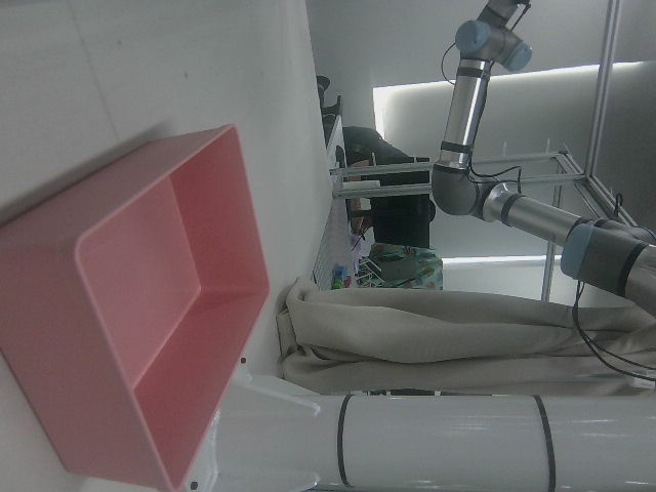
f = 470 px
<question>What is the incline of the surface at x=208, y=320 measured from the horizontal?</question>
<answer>about 90°</answer>
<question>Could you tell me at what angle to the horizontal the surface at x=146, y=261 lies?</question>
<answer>about 1°</answer>
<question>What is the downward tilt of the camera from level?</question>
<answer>about 10°</answer>
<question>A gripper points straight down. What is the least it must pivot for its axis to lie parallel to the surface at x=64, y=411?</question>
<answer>about 4°</answer>
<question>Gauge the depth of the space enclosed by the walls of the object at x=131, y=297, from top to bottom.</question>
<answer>about 100 mm</answer>
